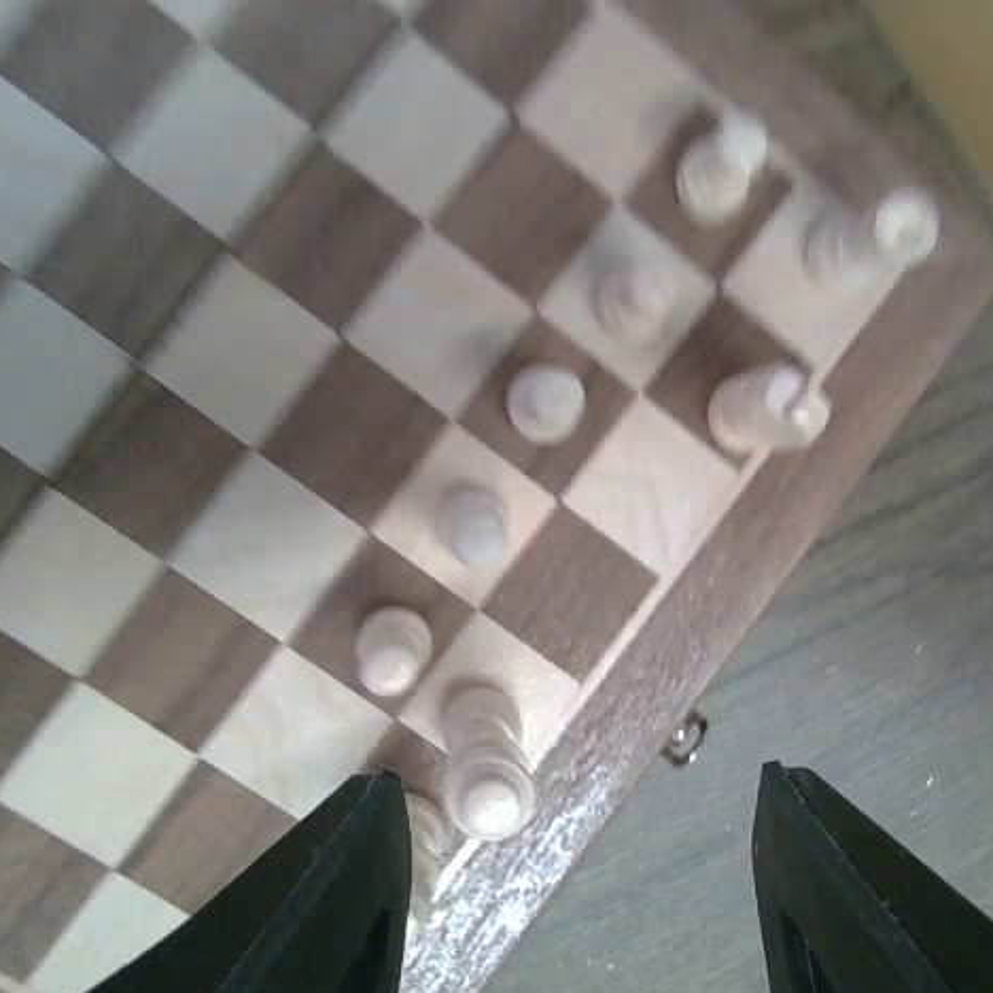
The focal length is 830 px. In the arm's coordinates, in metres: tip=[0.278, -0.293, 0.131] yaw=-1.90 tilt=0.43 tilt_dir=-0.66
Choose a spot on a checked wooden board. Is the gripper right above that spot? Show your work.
Checked wooden board: at (238, 255)
Going straight down, the gripper lands at: (523, 657)
Offset right in the image ≈ -0.059 m
Offset up in the image ≈ 0.088 m
Image right, in the arm's axes = (cos(yaw), sin(yaw)) = (cos(-1.90), sin(-1.90)) = (-0.323, -0.946)
Image up, in the arm's axes = (-sin(yaw), cos(yaw)) = (0.946, -0.323)
Move = offset right · image right + offset up · image up = -0.059 · (-0.323, -0.946) + 0.088 · (0.946, -0.323) = (0.102, 0.027) m
Goal = tip + move = (0.278, -0.293) + (0.102, 0.027) = (0.380, -0.266) m
Distance to move = √(0.102² + 0.027²) = 0.106 m
Lined up (within 0.02 m)? 0.106 ≥ 0.02, so no
